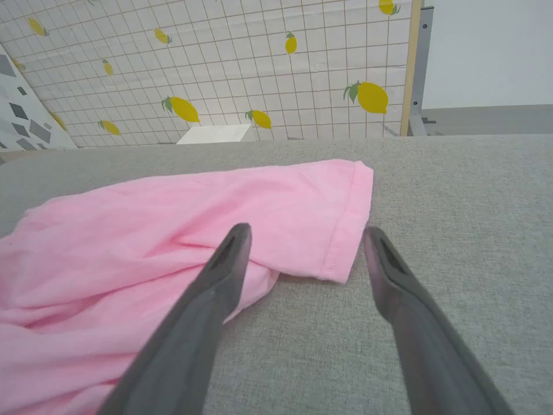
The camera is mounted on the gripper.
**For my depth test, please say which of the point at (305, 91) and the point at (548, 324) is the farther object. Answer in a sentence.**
Of the pair the point at (305, 91) and the point at (548, 324), the one farther out is the point at (305, 91).

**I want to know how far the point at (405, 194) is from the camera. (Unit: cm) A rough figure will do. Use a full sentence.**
The camera's distance to the point at (405, 194) comes out to 24 centimetres.

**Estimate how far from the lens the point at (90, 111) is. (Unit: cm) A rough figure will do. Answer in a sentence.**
The estimated depth of the point at (90, 111) from the camera is 106 centimetres.

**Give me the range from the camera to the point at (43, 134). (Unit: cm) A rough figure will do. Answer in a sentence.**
The camera is separated from the point at (43, 134) by 121 centimetres.

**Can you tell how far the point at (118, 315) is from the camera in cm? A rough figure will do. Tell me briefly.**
The camera depth at the point at (118, 315) is 17 centimetres.

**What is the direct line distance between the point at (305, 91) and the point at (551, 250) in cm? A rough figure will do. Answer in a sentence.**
A straight line from the point at (305, 91) to the point at (551, 250) would be 73 centimetres long.

